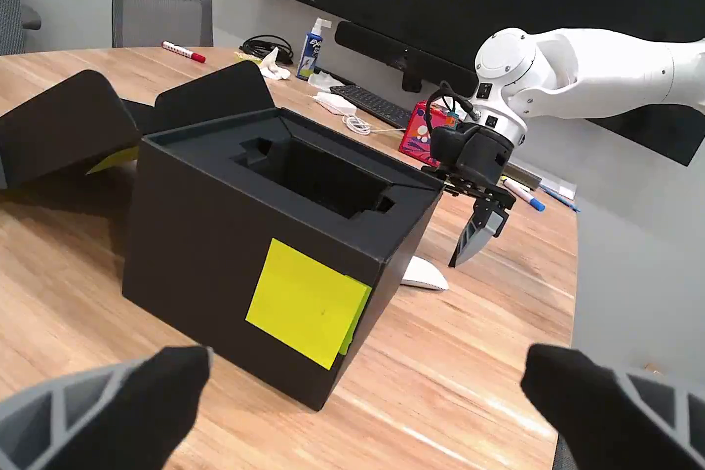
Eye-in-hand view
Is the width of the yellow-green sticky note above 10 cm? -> No
